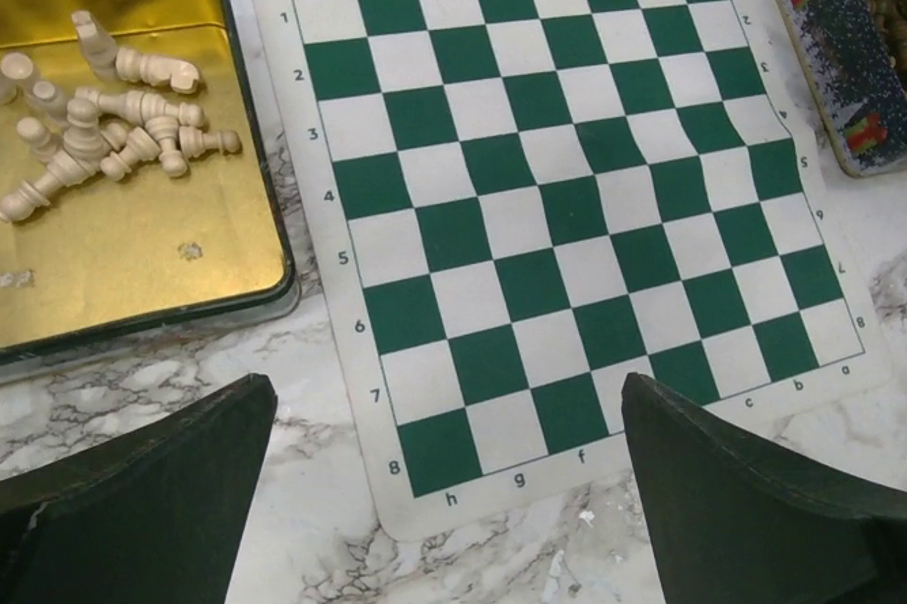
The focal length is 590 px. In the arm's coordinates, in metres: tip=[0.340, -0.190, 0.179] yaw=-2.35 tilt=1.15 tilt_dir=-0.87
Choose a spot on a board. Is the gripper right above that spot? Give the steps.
Board: at (575, 233)
Spot straight below the gripper: (391, 431)
Offset right in the picture ≈ 0.103 m
Offset up in the picture ≈ 0.115 m
Picture right, in the arm's axes = (cos(yaw), sin(yaw)) = (cos(-2.35), sin(-2.35)) = (-0.703, -0.711)
Picture up, in the arm's axes = (-sin(yaw), cos(yaw)) = (0.711, -0.703)
Move = offset right * picture right + offset up * picture up = 0.103 * (-0.703, -0.711) + 0.115 * (0.711, -0.703) = (0.009, -0.154) m
Target = tip + move = (0.340, -0.190) + (0.009, -0.154) = (0.349, -0.344) m
Length of the move = sqrt(0.009^2 + (-0.154)^2) = 0.154 m
Lined up (within 0.02 m)? 0.154 >= 0.02, so no
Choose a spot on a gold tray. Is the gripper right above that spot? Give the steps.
Gold tray: at (150, 244)
Spot straight below the gripper: (391, 431)
Offset right in the picture ≈ -0.124 m
Offset up in the picture ≈ 0.090 m
Picture right, in the arm's axes = (cos(yaw), sin(yaw)) = (cos(-2.35), sin(-2.35)) = (-0.703, -0.711)
Picture up, in the arm's axes = (-sin(yaw), cos(yaw)) = (0.711, -0.703)
Move = offset right * picture right + offset up * picture up = -0.124 * (-0.703, -0.711) + 0.090 * (0.711, -0.703) = (0.151, 0.025) m
Target = tip + move = (0.340, -0.190) + (0.151, 0.025) = (0.491, -0.165) m
Length of the move = sqrt(0.151^2 + 0.025^2) = 0.153 m
Lined up (within 0.02 m)? 0.153 >= 0.02, so no
